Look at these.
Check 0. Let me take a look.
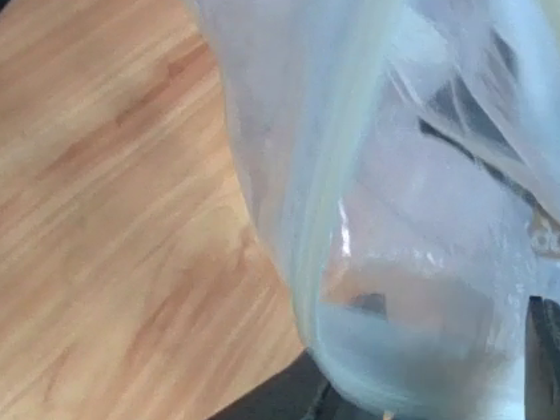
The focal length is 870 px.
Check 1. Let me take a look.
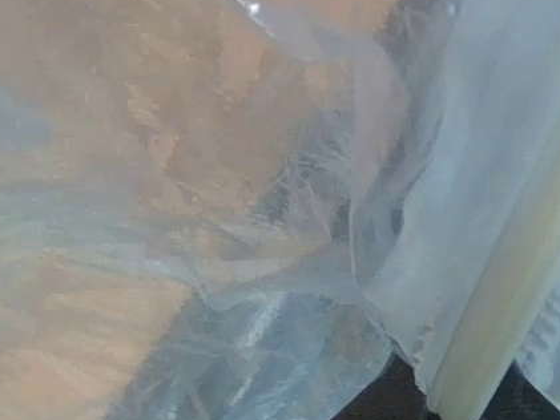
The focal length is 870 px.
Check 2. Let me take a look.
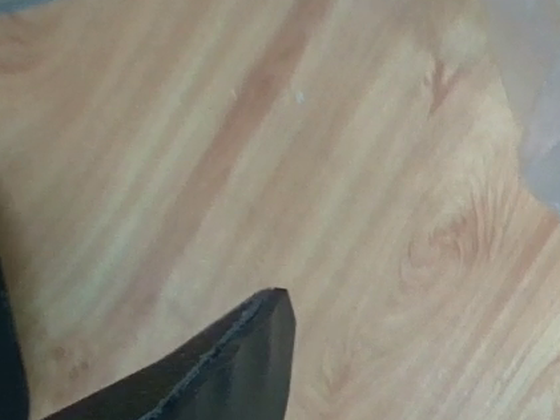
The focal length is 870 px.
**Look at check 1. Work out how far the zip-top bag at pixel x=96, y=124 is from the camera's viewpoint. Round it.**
roughly 33cm

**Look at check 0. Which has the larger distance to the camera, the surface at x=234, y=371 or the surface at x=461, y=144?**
the surface at x=234, y=371

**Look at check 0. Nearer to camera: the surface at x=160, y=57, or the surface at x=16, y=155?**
the surface at x=16, y=155

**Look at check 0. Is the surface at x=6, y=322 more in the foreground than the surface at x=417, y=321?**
no

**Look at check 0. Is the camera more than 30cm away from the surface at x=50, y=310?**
yes

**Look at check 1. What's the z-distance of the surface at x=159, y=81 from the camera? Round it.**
roughly 32cm

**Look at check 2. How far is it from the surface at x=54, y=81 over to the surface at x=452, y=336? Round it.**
roughly 20cm

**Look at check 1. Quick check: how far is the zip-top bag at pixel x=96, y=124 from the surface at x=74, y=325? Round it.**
roughly 8cm

